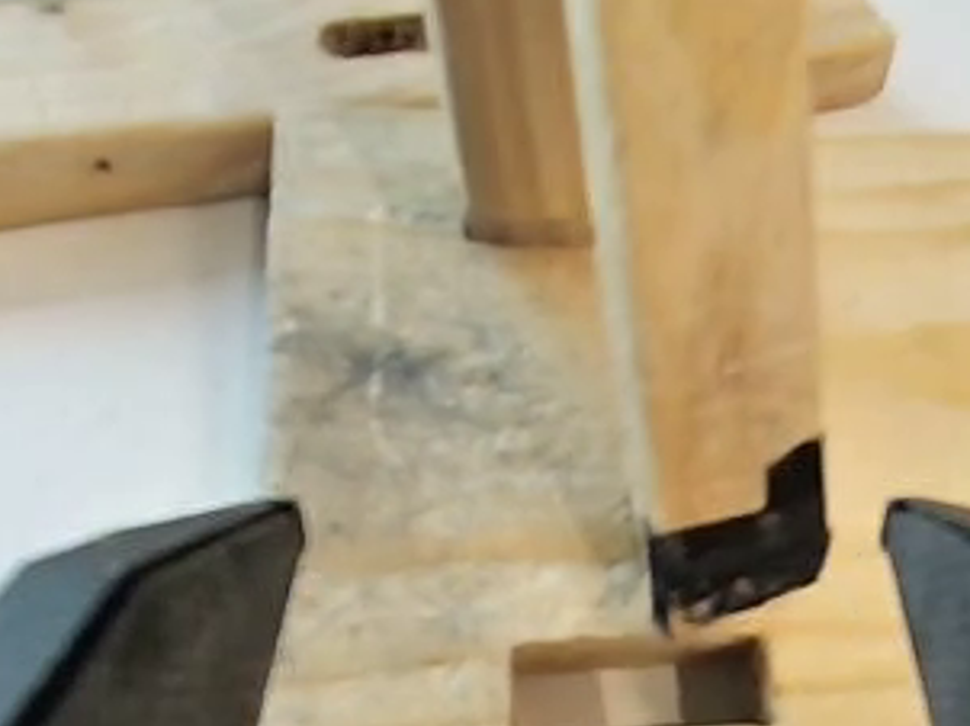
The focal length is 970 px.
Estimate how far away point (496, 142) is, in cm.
15.1
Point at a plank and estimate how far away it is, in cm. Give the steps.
Location: (672, 248)
Opposite edges: (586, 150), (808, 139)
Size in the image = √((808 - 586)² + (150 - 139)²) = 222 px
Physical size ≈ 2.5 cm
Depth = focal length × physical size / size in the image = 970 × 2.5 / 222 = 10.9 cm
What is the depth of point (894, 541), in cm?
9.8
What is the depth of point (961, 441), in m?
0.154
